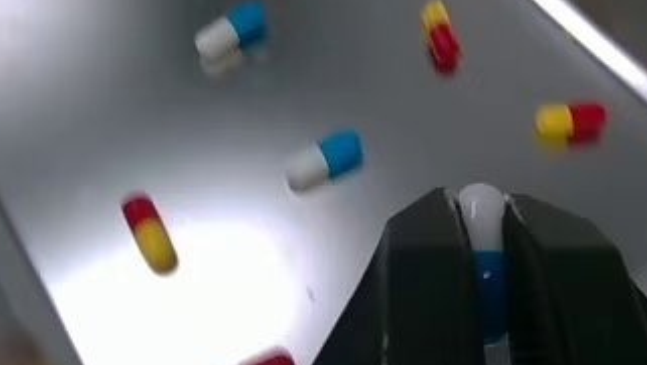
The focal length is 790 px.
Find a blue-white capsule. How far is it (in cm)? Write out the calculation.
Pixel: (323, 162)
Edges: (287, 176), (359, 144)
Size in the image = √((359 - 287)² + (176 - 144)²) = 79 px
Physical size ≈ 2.1 cm
Distance = focal length · physical size / size in the image = 790 · 2.1 / 79 = 21.0 cm
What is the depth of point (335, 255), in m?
0.196
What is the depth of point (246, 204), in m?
0.203
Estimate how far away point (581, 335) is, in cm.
6.9
